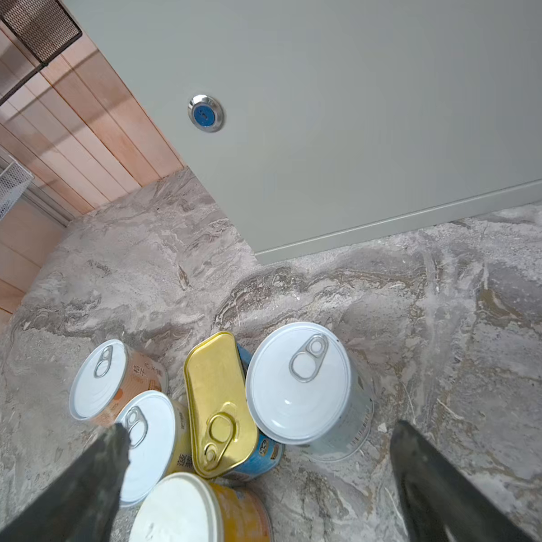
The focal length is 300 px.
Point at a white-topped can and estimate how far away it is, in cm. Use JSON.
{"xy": [309, 390], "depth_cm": 19.2}
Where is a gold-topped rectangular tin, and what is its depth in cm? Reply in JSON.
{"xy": [224, 433], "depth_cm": 21.8}
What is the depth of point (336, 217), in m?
0.288
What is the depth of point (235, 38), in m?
0.185
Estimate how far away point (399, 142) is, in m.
0.223
